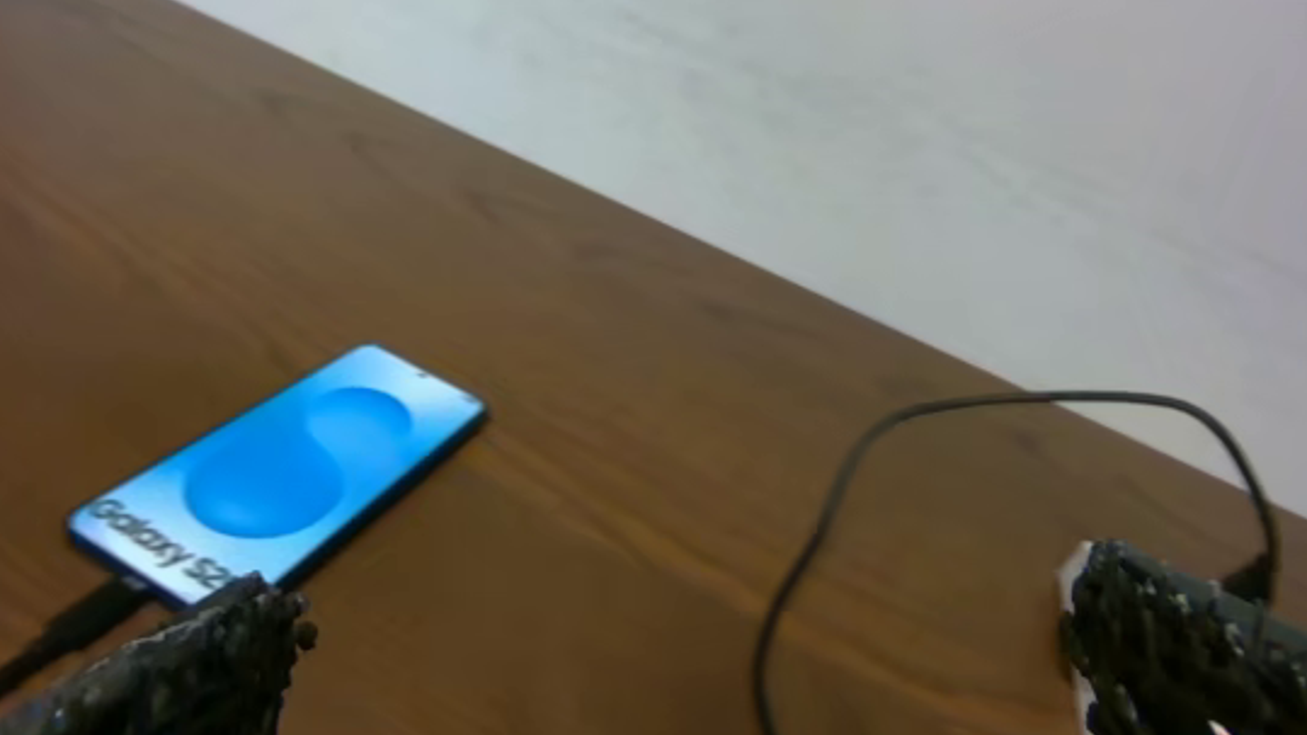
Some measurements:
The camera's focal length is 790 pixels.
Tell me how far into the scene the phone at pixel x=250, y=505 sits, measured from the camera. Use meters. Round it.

0.29m

